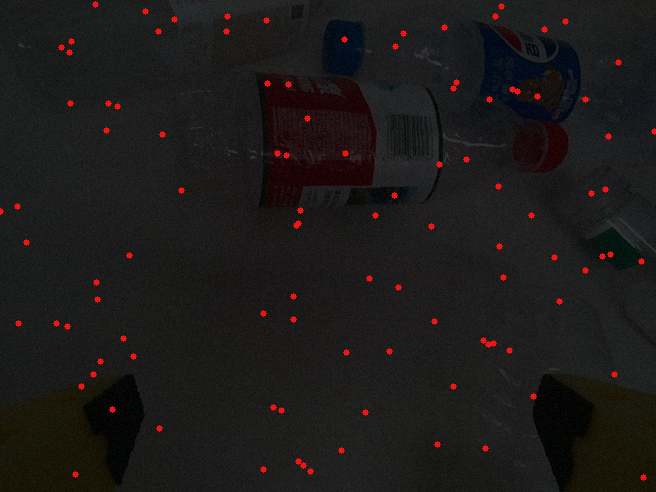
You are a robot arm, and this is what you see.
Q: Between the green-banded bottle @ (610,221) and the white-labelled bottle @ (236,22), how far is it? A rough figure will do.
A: about 0.25 metres
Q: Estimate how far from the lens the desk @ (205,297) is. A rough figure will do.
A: about 0.19 metres
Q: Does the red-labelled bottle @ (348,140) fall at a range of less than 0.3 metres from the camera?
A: yep
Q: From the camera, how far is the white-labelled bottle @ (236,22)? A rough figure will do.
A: about 0.21 metres
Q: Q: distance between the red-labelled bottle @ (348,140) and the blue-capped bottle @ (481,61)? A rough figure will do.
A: about 0.12 metres
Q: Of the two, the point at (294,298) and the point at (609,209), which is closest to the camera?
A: the point at (294,298)
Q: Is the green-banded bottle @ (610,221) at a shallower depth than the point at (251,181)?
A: nope
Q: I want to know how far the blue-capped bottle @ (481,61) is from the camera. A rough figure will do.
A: about 0.24 metres
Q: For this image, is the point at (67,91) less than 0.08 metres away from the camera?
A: nope
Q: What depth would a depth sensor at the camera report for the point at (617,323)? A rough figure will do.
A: about 0.26 metres
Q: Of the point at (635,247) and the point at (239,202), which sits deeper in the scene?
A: the point at (635,247)
